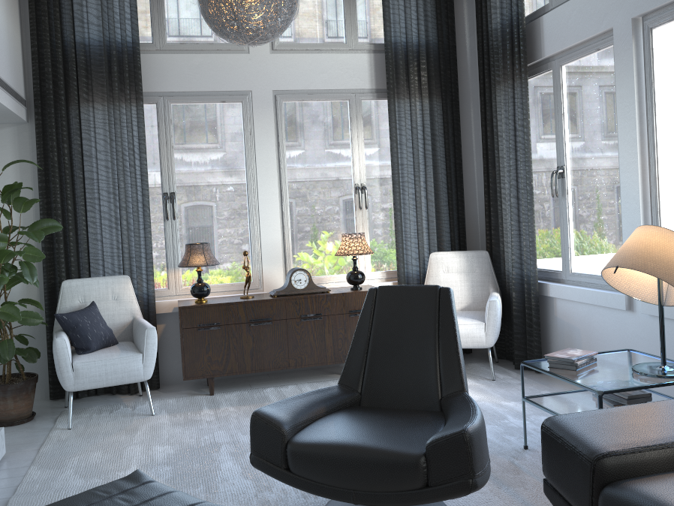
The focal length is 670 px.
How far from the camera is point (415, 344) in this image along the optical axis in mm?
2757

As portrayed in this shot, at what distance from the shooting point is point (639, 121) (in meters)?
3.56

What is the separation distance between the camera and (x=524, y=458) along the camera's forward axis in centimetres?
302

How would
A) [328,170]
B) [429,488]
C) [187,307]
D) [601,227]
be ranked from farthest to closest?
[328,170], [187,307], [601,227], [429,488]

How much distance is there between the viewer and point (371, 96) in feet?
16.5

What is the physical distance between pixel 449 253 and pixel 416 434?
2.75m

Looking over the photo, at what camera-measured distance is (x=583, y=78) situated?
4052mm

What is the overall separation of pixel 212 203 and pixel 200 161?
0.31 m

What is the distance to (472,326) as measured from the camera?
441 centimetres

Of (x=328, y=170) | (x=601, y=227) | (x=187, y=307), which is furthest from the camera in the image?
(x=328, y=170)

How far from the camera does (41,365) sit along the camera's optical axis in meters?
4.55

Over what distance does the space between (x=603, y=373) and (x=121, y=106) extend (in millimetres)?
3441

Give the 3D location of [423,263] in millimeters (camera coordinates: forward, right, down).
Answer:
(5047, 654, 81)

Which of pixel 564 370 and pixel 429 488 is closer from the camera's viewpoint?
pixel 429 488

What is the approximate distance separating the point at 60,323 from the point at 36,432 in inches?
24.8

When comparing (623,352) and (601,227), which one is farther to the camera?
(601,227)

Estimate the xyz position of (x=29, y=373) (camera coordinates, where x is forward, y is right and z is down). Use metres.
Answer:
(4.17, -1.94, 0.76)

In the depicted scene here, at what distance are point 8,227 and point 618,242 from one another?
3.63 meters

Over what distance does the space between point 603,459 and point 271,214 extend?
10.9 feet

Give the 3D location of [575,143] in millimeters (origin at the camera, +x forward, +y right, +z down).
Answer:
(4185, 1492, -685)

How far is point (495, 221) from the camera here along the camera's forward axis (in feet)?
16.2

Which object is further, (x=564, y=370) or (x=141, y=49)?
(x=141, y=49)

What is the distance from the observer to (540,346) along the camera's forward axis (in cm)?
449
